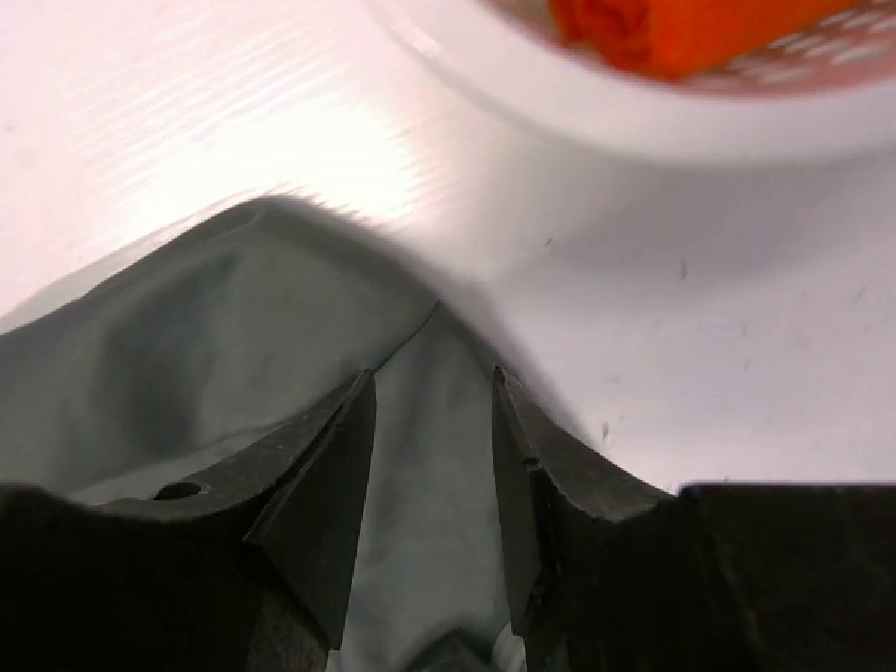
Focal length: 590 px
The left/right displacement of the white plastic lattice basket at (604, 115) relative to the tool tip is 2.8 cm right.
